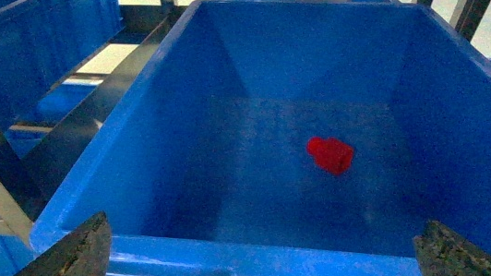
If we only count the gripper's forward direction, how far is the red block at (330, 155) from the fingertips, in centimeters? 33
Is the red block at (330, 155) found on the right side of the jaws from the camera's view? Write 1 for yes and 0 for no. 1
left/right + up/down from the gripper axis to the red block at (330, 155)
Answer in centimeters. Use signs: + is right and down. (12, 19)
